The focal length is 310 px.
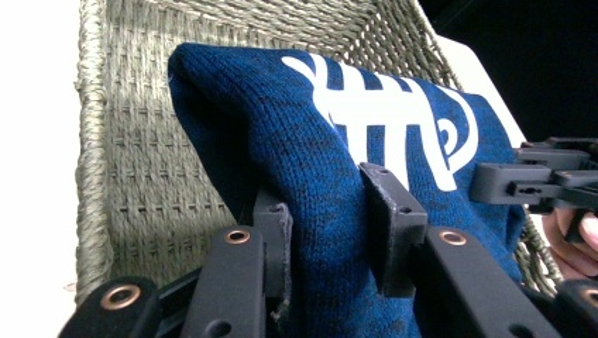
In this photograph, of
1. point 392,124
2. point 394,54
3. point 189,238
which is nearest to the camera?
point 392,124

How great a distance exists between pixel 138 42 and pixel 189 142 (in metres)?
0.10

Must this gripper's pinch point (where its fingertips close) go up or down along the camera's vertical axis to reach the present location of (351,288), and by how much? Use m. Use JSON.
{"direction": "down", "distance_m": 0.026}

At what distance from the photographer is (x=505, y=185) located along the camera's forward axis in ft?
0.59

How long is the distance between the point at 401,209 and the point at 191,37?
10.79 inches

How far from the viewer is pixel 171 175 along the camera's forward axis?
0.22 meters

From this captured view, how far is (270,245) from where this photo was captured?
75 millimetres

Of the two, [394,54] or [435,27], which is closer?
[394,54]

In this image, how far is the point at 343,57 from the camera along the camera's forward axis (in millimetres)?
376

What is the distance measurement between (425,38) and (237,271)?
288 mm

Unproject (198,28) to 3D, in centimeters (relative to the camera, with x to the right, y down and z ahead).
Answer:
(-9.6, -13.4, 29.0)

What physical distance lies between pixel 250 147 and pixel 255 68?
0.085 ft

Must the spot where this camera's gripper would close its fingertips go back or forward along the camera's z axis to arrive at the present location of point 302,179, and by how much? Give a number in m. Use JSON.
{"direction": "back", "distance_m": 0.032}

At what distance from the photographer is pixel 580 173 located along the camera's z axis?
0.18m

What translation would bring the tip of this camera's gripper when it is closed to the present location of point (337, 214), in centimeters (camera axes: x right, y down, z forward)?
(0.1, 0.5, -3.1)

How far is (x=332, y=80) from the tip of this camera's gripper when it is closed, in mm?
56

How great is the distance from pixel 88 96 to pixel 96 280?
0.06m

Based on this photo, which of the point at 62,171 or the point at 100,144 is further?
the point at 62,171

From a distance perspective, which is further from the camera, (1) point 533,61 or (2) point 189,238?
(1) point 533,61

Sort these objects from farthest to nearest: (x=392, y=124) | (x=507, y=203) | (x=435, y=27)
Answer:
(x=435, y=27) > (x=507, y=203) > (x=392, y=124)

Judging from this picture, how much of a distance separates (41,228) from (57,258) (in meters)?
0.02

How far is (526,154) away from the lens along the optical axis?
21.1 cm

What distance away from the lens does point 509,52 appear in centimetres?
135.9

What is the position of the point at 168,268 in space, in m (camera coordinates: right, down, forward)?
(-0.083, 0.063, 0.195)

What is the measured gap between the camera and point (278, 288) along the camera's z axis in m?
0.08

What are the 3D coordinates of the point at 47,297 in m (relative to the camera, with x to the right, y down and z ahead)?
(-0.136, 0.070, 0.164)

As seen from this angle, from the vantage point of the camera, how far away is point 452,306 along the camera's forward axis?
56 mm
